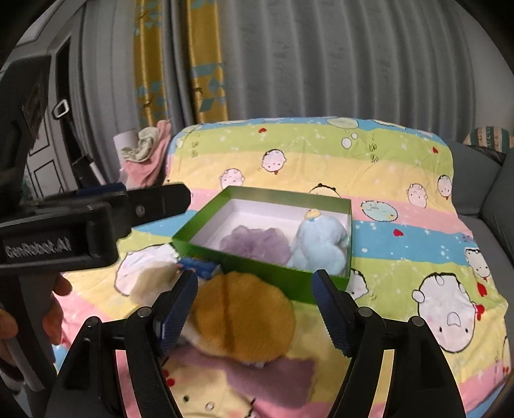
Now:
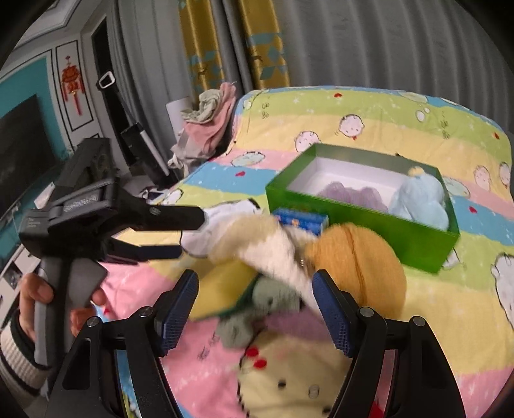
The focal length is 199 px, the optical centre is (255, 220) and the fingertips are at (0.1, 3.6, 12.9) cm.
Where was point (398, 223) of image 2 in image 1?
[280, 271]
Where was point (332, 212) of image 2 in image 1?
[224, 260]
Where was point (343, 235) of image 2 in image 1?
[219, 287]
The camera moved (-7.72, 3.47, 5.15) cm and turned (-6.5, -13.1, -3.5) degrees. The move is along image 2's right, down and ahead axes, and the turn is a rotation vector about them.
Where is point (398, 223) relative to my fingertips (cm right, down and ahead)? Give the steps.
Same point in image 1: (280, 271)
Lens distortion: too large to triangulate
Depth by eye ≈ 17.8 cm
Right of the camera ≈ 15.9 cm
Down from the camera ≈ 0.4 cm
Offset = (right, down, depth) - fingertips = (15.9, 0.4, 17.8) - (0.1, 3.6, 12.9) = (15.8, -3.2, 4.9) cm
Would the fingertips close on that exact spot? no
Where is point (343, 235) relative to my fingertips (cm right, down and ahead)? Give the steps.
Same point in image 1: (219, 287)
Lens distortion: too large to triangulate
Depth by eye ≈ 17.5 cm
Right of the camera ≈ 8.4 cm
Down from the camera ≈ 1.5 cm
Offset = (right, down, depth) - fingertips = (8.4, 1.5, 17.5) - (0.1, 3.6, 12.9) = (8.3, -2.1, 4.6) cm
Would the fingertips close on that exact spot? no
